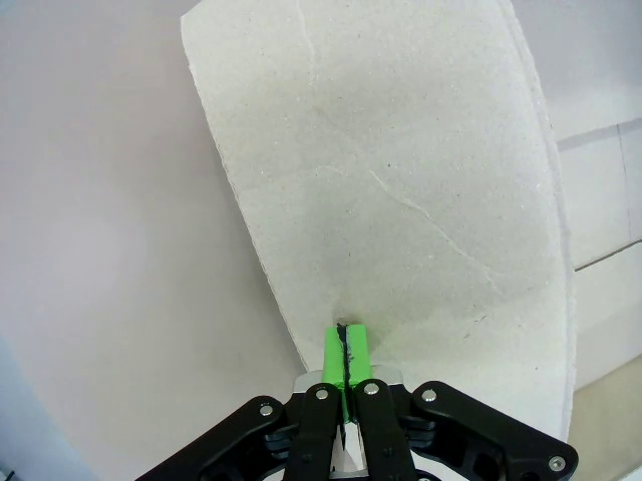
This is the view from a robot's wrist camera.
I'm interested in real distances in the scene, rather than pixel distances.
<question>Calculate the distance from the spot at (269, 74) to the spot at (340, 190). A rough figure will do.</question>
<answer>Around 0.06 metres.</answer>
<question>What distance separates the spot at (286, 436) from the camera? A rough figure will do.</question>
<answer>Around 0.10 metres.</answer>
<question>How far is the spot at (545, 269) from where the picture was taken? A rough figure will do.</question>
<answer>Around 0.13 metres.</answer>
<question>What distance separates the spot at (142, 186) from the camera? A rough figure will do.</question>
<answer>Around 0.22 metres.</answer>
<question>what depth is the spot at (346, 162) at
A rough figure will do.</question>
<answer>Around 0.14 metres.</answer>
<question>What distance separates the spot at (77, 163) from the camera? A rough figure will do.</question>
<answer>Around 0.22 metres.</answer>
